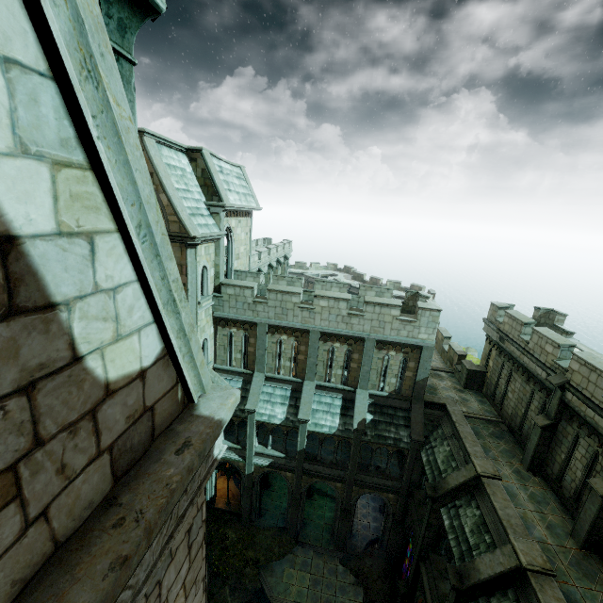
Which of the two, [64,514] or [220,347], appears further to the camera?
[220,347]

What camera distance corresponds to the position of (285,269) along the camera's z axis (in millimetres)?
37000

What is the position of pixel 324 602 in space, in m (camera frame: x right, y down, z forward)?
(1.31, 17.07, 17.09)

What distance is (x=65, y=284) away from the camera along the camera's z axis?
1477mm

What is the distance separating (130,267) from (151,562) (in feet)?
7.03

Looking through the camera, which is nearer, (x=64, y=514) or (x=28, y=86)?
(x=28, y=86)

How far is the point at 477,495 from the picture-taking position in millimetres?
12766

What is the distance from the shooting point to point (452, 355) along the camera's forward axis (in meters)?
23.3

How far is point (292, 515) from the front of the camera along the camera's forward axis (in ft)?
64.0

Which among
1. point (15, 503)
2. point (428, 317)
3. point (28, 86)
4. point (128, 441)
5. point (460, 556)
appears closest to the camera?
point (28, 86)

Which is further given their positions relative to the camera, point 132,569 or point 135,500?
point 135,500

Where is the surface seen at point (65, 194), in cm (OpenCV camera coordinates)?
(-111, -50, 141)

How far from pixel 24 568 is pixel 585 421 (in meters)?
16.5

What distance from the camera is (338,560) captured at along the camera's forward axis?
1925 cm

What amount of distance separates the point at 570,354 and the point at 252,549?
2107cm

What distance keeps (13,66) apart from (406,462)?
67.8 ft

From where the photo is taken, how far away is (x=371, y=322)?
1694 centimetres

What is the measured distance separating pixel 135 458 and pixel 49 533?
2.09 feet

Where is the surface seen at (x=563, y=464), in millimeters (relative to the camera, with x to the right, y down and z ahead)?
(11015, 6862, 12656)

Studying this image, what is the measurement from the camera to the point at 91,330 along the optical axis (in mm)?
1663

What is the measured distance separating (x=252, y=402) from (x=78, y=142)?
1822 cm

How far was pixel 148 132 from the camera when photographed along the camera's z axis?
44.0 ft

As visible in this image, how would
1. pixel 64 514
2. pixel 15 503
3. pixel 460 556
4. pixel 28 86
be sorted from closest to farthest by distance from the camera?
pixel 28 86, pixel 15 503, pixel 64 514, pixel 460 556
